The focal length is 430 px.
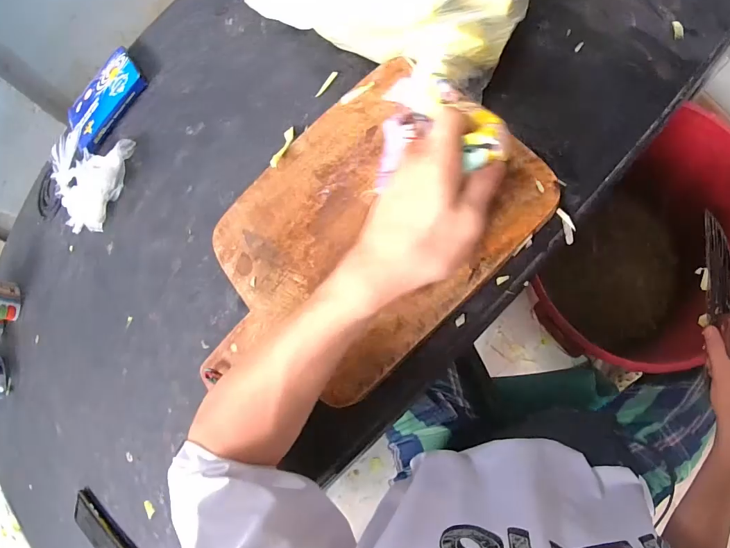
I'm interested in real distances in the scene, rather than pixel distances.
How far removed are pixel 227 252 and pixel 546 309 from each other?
412 mm

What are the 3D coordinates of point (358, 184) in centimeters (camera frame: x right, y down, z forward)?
(-0.7, -8.3, 39.4)

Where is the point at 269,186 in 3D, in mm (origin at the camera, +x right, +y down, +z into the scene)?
(-101, -87, 428)

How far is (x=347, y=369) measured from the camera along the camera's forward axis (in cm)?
36.5

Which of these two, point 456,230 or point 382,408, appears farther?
point 382,408

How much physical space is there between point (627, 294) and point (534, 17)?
0.697 metres

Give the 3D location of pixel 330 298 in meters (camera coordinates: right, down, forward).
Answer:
(-0.023, 0.016, 0.276)

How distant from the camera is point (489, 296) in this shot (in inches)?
14.49

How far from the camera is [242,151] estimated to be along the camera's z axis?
19.13 inches

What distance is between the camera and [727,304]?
1.072 ft

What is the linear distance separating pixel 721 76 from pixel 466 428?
1224 millimetres

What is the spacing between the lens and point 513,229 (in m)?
0.342

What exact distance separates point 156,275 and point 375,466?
0.841 m

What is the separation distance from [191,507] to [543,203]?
1.210ft

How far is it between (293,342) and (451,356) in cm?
16.0

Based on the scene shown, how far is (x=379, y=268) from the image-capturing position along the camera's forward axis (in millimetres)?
262

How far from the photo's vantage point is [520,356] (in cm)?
101.0

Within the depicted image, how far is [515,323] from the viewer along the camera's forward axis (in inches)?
40.51

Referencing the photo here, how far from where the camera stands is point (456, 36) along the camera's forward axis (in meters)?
0.352
